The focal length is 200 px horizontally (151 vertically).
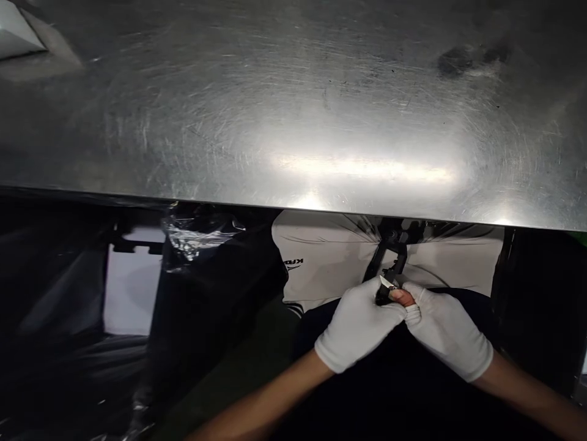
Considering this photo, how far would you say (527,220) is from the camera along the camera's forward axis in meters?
0.135

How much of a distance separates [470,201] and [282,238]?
30.3cm

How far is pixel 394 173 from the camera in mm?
187

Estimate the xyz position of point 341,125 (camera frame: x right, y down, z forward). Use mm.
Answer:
(42, -124, 203)

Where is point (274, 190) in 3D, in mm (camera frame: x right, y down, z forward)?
(-17, -39, 236)

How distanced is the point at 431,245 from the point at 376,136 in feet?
0.825

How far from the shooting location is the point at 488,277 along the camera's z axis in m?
0.260

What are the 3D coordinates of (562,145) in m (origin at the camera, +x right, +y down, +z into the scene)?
(0.273, -0.114, 0.112)

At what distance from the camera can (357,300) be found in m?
0.237

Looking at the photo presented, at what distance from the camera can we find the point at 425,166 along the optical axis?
17.4 cm

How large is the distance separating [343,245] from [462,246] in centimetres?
21.1

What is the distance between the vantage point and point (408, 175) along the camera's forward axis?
7.16 inches

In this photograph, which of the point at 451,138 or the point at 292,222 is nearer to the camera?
the point at 451,138

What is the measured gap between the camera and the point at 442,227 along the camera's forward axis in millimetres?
295

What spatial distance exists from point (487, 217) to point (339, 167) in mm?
176

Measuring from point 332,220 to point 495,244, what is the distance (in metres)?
0.307

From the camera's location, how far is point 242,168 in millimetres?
244

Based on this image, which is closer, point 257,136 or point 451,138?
point 451,138

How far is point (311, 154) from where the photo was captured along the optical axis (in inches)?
8.56

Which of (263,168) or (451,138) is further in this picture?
(263,168)

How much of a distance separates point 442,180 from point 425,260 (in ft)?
0.707
